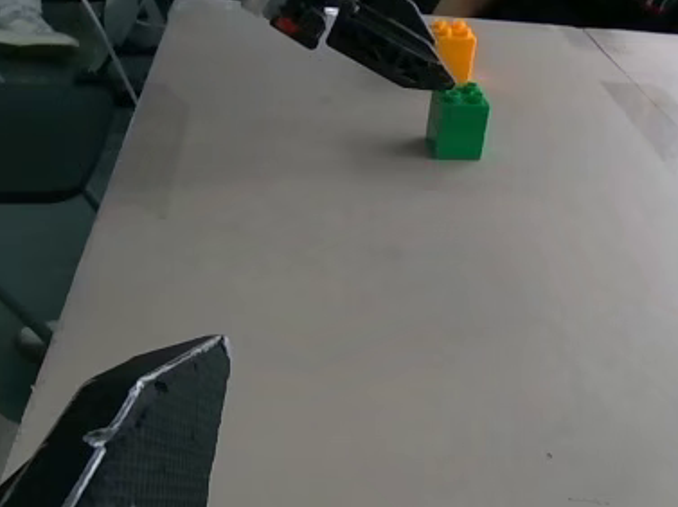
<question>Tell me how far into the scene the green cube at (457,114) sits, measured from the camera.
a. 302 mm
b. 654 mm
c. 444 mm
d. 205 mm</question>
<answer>c.</answer>
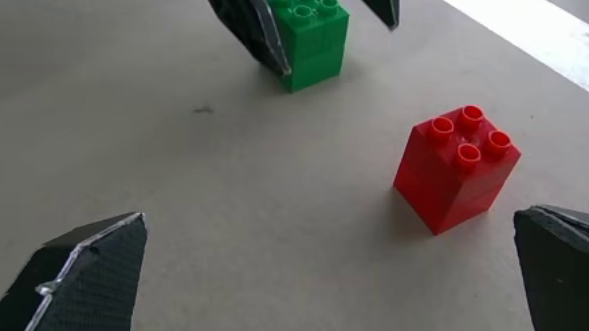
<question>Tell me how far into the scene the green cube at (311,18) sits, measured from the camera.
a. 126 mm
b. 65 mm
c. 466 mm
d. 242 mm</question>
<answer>d.</answer>
